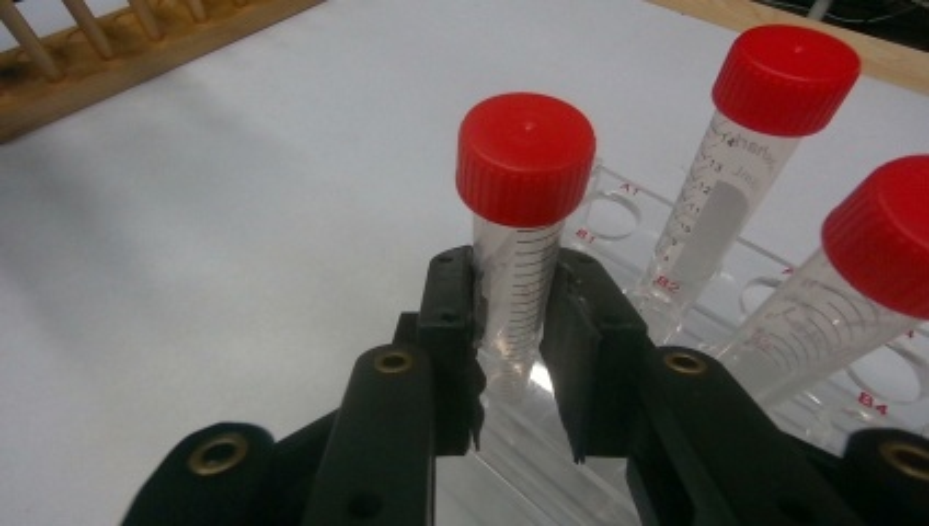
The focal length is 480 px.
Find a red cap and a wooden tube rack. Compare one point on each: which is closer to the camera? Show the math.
Red cap: pixel (526, 143), depth ≈ 5.8 cm
Wooden tube rack: pixel (198, 27), depth ≈ 30.8 cm
Comparison: 5.8 < 30.8
Answer: red cap
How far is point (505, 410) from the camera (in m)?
0.162
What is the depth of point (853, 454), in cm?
5.7
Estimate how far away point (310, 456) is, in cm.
6.5
